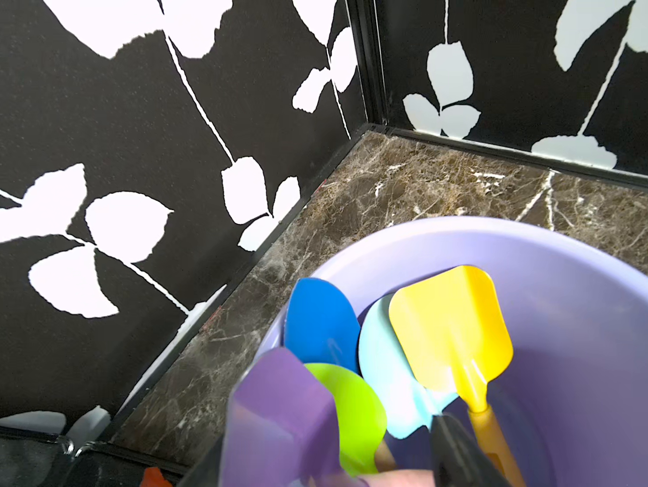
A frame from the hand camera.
<question>Scanning the photo from its left edge to its right, does the centre come before or after the lilac bucket at pixel (646, 405)?
[A] before
[B] after</question>
<answer>[A] before</answer>
<question>Which edge of the yellow spade at pixel (445, 317), left or right as the camera sees it, should a person grab to hold it at the end farthest from the gripper?
[A] left
[B] right</question>
<answer>[B] right</answer>
<question>Sliding the lilac bucket at pixel (646, 405) straight sideways out of the frame, which way is the longer trip, right or left?
[A] left
[B] right</question>
<answer>[A] left</answer>
